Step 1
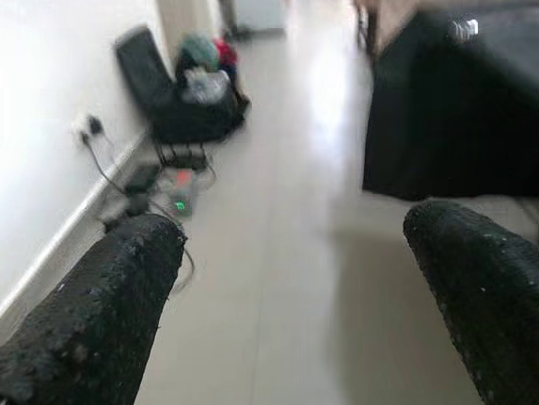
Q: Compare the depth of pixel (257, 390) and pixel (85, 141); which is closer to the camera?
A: pixel (257, 390)
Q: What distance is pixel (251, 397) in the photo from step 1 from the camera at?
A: 84.1 cm
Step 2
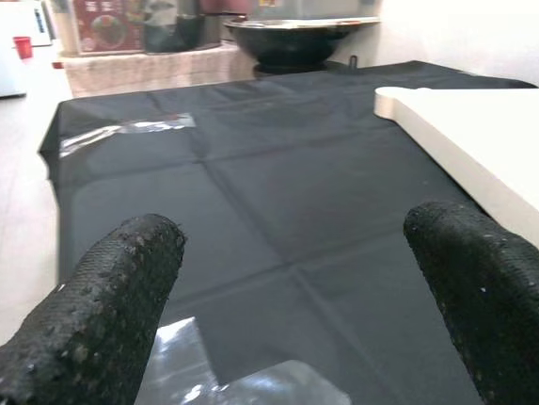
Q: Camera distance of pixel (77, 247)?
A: 29.8 cm
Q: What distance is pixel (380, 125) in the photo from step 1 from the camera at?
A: 91.9 cm
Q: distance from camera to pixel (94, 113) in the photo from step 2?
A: 59.2 cm
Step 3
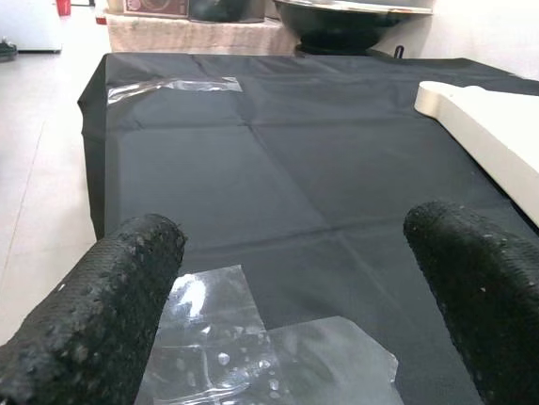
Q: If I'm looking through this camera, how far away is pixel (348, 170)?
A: 35.1 cm
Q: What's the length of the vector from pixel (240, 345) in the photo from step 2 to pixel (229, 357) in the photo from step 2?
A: 0.9 cm
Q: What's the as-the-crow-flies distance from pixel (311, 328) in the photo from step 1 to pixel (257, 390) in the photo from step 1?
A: 18.8 cm
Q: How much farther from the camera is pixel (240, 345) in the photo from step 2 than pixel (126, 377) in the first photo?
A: 14.6 cm
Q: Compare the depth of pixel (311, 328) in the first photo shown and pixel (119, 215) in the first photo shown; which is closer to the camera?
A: pixel (311, 328) in the first photo shown
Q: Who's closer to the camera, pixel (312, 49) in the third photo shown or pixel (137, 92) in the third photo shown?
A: pixel (137, 92) in the third photo shown
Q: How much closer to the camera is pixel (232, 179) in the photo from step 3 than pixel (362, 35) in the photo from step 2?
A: 78.5 cm
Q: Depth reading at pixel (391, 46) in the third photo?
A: 111.9 cm
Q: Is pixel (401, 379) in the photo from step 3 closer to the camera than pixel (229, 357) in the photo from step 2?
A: yes
